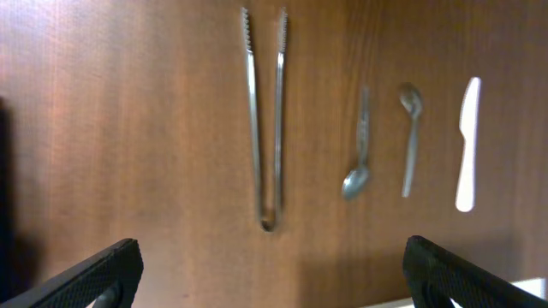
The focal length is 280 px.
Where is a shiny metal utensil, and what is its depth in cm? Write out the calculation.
Pixel: (409, 95)
Endpoints: (410, 84), (413, 177)
Size in the image = sqrt((413 - 410)**2 + (177 - 84)**2) = 93 px
Real size ~ 11.3 cm
Distance from the camera = focal length * real size / size in the image = 280 * 11.3 / 93 = 34.0 cm
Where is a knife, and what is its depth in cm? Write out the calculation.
Pixel: (465, 198)
Endpoints: (464, 211), (471, 78)
Size in the image = sqrt((471 - 464)**2 + (211 - 78)**2) = 133 px
Real size ~ 17.3 cm
Distance from the camera = focal length * real size / size in the image = 280 * 17.3 / 133 = 36.4 cm
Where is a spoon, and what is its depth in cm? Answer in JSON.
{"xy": [358, 175], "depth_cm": 30.9}
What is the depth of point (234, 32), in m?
0.277
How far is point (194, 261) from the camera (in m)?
0.277
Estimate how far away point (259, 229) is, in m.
0.293
